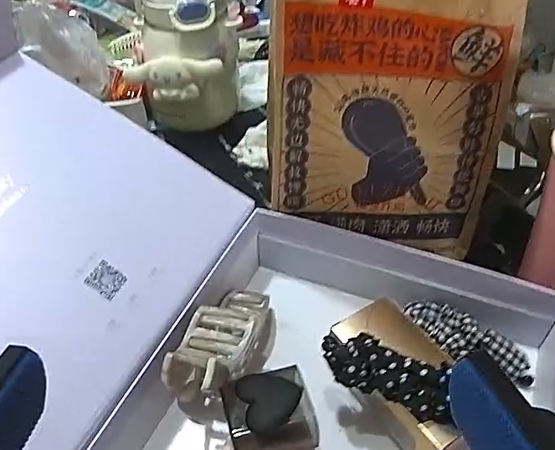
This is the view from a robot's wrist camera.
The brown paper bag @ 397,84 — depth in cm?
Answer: Depth: 29.3 centimetres.
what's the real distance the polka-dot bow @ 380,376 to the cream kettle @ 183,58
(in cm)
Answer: Looks like 32.7 centimetres.
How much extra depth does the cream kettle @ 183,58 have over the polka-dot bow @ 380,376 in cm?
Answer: Approximately 19.1 centimetres.
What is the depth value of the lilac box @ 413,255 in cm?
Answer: It's about 32.0 centimetres away.
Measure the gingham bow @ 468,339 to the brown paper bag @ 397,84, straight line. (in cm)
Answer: They're about 16.5 centimetres apart.
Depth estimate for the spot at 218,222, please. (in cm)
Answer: 32.8 centimetres.
